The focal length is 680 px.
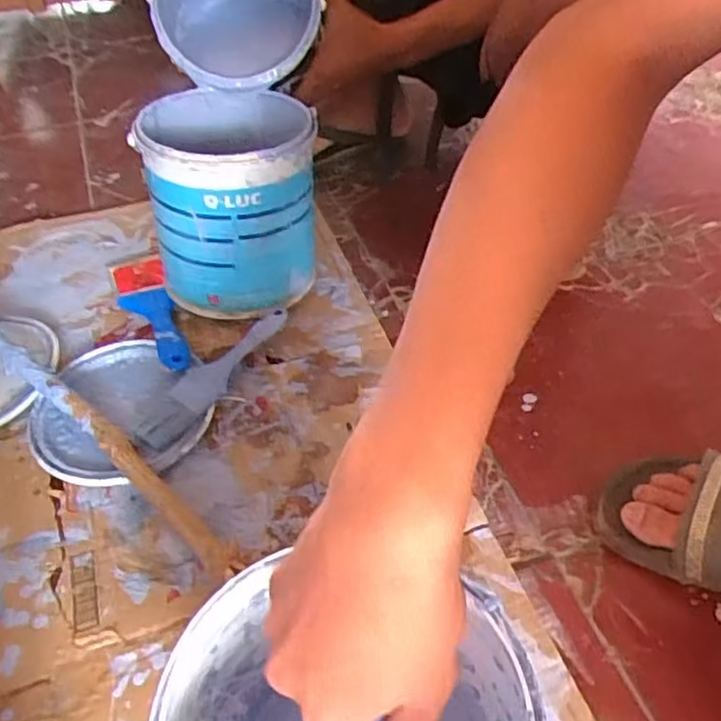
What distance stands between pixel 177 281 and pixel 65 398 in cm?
17.5

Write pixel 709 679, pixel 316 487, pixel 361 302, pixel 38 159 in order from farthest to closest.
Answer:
1. pixel 38 159
2. pixel 361 302
3. pixel 316 487
4. pixel 709 679

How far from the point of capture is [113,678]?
50.5 cm

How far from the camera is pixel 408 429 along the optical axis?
0.25 meters

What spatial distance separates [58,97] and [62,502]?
958 millimetres

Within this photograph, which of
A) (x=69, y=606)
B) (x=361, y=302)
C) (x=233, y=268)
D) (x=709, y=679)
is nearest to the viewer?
(x=709, y=679)

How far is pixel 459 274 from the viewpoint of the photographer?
0.28 meters

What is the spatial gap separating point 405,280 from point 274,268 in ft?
0.57

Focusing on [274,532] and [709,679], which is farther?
[274,532]

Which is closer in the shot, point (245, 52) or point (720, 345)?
point (720, 345)

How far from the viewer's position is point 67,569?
0.57 metres

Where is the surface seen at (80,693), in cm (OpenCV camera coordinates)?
(-20.5, 24.3, 50.0)

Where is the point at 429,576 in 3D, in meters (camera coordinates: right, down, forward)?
(0.025, 0.077, 0.244)

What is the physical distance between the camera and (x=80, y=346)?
0.77m

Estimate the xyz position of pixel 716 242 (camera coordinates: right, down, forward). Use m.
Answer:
(0.445, -0.147, 0.855)

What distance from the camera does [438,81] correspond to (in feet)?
2.82

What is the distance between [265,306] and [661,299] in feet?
1.48

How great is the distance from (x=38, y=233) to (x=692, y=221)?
86.3cm

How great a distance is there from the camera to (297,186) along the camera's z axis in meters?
0.69

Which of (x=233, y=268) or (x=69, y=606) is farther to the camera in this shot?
(x=233, y=268)

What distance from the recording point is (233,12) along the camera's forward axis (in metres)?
0.90

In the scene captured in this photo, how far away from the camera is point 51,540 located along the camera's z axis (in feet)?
1.94

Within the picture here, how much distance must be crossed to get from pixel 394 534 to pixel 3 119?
1.27 metres
